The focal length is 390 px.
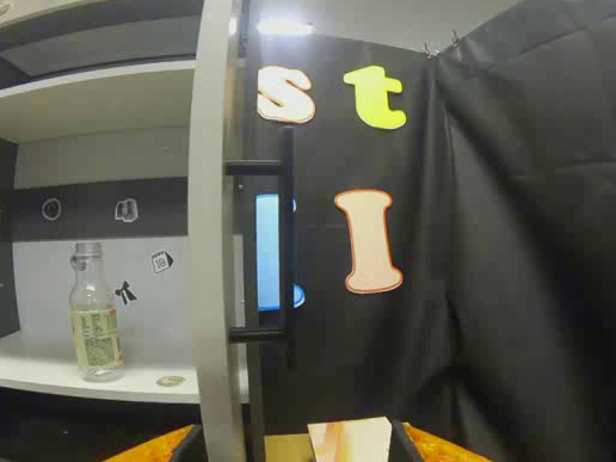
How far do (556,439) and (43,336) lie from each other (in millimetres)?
1145

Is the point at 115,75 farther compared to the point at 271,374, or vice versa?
the point at 271,374

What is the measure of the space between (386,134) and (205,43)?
1.03 meters

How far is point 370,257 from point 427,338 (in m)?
0.33

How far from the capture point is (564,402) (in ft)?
2.04

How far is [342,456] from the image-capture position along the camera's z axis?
60.3 centimetres

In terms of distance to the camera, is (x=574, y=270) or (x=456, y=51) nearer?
(x=574, y=270)

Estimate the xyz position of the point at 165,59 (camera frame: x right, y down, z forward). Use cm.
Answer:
(-26.1, -37.3, 61.5)

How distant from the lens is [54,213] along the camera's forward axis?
26.34 inches

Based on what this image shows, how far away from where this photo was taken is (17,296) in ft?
2.10

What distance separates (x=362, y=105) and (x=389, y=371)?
0.92 meters

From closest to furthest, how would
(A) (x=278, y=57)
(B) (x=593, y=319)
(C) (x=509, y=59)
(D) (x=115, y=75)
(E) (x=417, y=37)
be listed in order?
(D) (x=115, y=75) → (B) (x=593, y=319) → (C) (x=509, y=59) → (A) (x=278, y=57) → (E) (x=417, y=37)

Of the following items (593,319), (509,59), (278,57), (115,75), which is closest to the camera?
(115,75)

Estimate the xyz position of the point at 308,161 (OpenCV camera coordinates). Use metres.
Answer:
(0.002, -0.217, 1.036)

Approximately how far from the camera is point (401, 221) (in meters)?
1.10

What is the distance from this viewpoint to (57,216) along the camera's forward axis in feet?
2.20

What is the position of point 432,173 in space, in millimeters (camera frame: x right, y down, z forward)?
(396, -213, 1161)

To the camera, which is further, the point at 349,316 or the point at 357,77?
the point at 357,77

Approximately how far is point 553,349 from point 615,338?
174 mm

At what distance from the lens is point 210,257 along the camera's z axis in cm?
18.5

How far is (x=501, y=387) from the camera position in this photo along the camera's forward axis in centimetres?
80.9

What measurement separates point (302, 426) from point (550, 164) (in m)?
0.97

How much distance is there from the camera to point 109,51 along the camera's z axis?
1.850 ft
